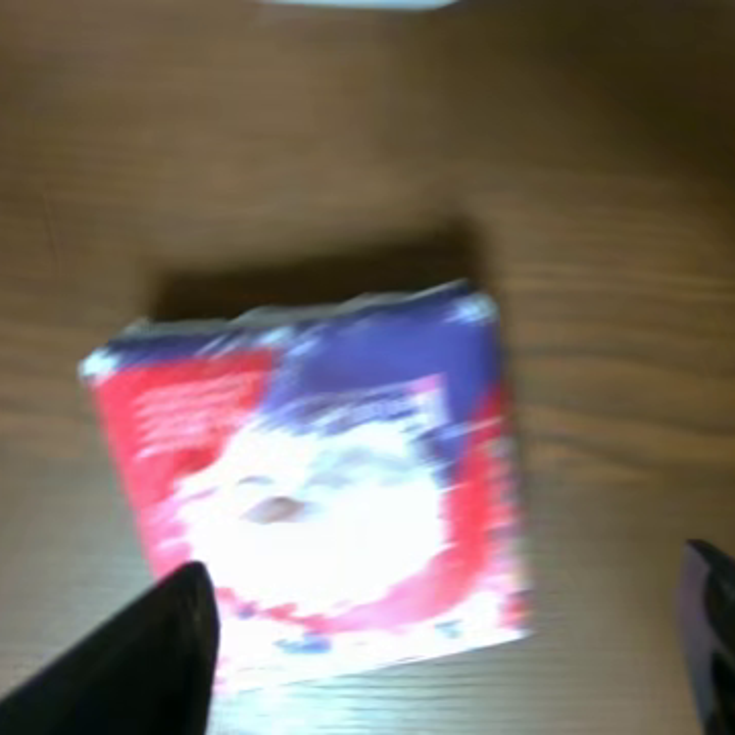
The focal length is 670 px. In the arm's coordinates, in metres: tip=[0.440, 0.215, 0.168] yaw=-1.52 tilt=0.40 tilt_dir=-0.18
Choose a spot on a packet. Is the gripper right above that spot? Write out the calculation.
Packet: at (309, 439)
Spot straight below the gripper: (394, 462)
Error right in the image ~ -0.026 m
Error up in the image ~ 0.007 m
Image right, in the arm's axes = (cos(yaw), sin(yaw)) = (cos(-1.52), sin(-1.52)) = (0.051, -0.999)
Image up, in the arm's axes = (-sin(yaw), cos(yaw)) = (0.999, 0.051)
Move = error right * image right + error up * image up = -0.026 * (0.051, -0.999) + 0.007 * (0.999, 0.051) = (0.006, 0.026) m
Target = tip + move = (0.440, 0.215) + (0.006, 0.026) = (0.446, 0.241) m
Distance to move = sqrt(0.006**2 + 0.026**2) = 0.027 m
Lined up (within 0.02 m)? 0.027 >= 0.02, so no
